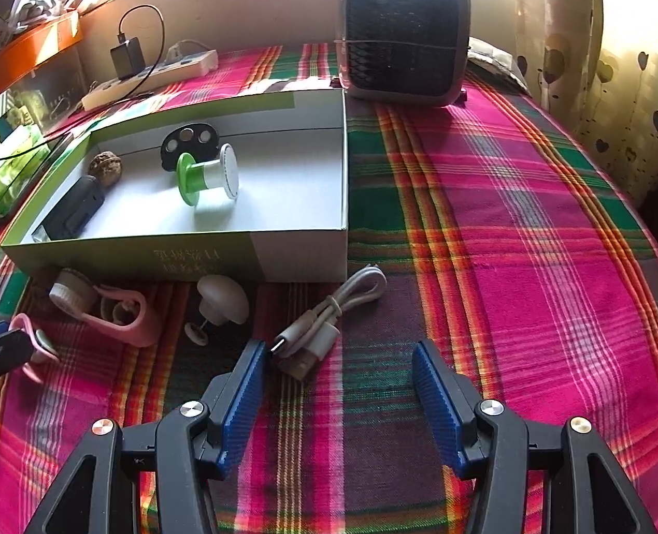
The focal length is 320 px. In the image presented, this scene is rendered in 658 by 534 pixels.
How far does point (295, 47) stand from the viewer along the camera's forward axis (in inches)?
17.46

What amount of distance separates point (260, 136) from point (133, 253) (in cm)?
14.4

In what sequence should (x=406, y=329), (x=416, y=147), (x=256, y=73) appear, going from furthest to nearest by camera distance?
(x=256, y=73)
(x=416, y=147)
(x=406, y=329)

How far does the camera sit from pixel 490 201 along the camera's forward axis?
180mm

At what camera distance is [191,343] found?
5.20 inches

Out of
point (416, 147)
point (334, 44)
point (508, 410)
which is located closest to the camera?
point (508, 410)

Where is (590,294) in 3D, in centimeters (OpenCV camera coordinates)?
(14.7, 1.6, 13.4)

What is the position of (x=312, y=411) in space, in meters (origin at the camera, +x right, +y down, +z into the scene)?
(-0.007, 0.055, 0.113)

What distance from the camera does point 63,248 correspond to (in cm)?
13.0

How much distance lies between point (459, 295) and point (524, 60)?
469mm

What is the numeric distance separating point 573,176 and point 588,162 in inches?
2.09

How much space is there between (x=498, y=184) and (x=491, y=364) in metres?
0.13

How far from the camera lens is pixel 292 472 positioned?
0.10m

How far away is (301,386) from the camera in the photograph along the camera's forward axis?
119mm

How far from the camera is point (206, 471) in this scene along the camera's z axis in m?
0.06

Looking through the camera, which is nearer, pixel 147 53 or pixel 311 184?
pixel 311 184

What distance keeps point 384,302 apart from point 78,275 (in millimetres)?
159

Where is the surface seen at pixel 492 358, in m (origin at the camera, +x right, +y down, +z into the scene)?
(0.070, 0.040, 0.120)

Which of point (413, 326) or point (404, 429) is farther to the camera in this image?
point (413, 326)

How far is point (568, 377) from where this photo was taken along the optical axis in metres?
0.11

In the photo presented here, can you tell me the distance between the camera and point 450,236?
16.3 centimetres

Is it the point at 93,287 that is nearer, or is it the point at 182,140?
the point at 93,287

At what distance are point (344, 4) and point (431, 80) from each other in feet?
0.33
